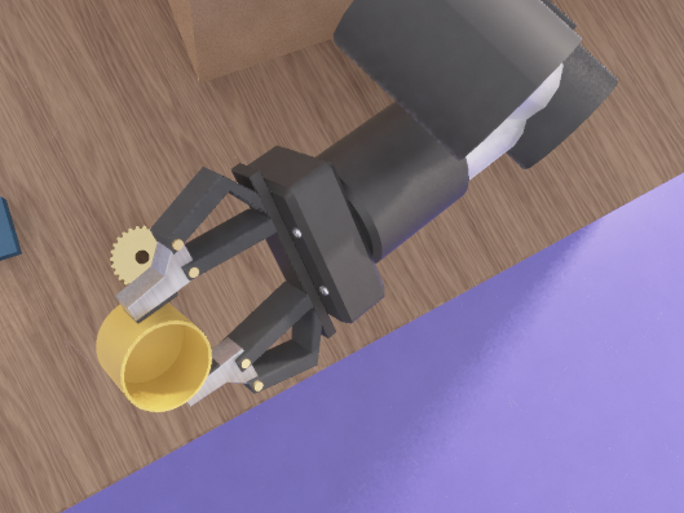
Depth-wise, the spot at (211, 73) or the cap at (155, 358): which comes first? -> The cap at (155, 358), I think.
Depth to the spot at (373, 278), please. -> Roughly 0.366 m from the viewpoint.
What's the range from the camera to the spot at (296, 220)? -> The camera is 0.334 m from the spot at (296, 220).
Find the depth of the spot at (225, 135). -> Estimated at 0.559 m.
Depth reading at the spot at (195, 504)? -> About 1.336 m from the camera.
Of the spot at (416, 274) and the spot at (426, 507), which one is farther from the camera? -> The more distant is the spot at (426, 507).
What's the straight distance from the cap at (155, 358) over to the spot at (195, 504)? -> 1.069 m or so.
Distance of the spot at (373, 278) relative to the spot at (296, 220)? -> Best guess: 0.053 m.
